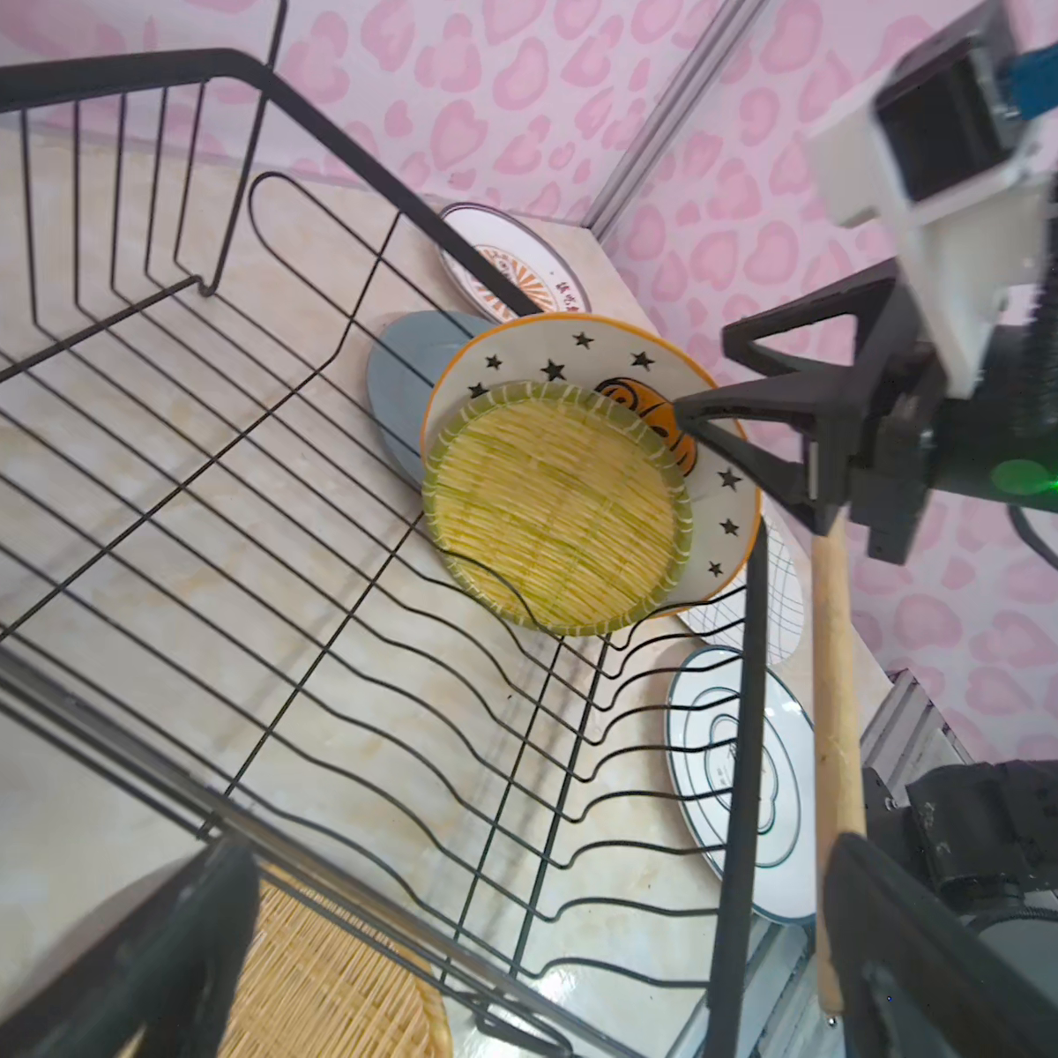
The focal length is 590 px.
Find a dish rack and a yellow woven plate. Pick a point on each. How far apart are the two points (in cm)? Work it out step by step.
Dish rack: at (48, 438), depth ≈ 32.5 cm
Yellow woven plate: at (553, 494), depth ≈ 37.5 cm
Offset in the image plane ≈ 28.0 cm
Depth offset = 37.5 − 32.5 = 5.0 cm
Total distance = √(offset in the image plane² + depth offset²) = √(28.0² + 5.0²) = 28.4 cm
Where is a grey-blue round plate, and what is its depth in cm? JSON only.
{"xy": [406, 346], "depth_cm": 52.1}
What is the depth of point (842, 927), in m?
0.09
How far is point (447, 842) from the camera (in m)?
0.34
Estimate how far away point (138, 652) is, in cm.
30.2
